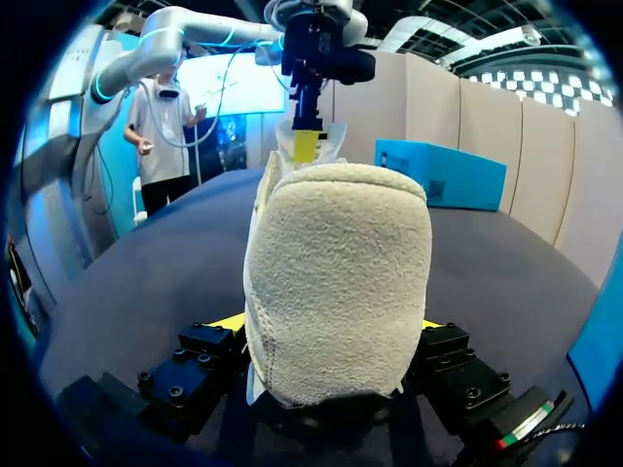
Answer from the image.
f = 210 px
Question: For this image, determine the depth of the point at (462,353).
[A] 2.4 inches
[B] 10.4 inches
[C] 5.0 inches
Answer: A

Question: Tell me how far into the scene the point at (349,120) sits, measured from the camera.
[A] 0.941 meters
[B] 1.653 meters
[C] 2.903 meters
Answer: B

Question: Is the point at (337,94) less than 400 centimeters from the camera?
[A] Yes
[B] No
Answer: A

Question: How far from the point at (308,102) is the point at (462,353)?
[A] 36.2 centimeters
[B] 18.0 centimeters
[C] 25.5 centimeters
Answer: C

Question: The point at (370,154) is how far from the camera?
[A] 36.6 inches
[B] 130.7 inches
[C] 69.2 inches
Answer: C

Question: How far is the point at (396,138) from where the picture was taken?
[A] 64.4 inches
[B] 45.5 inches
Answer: A

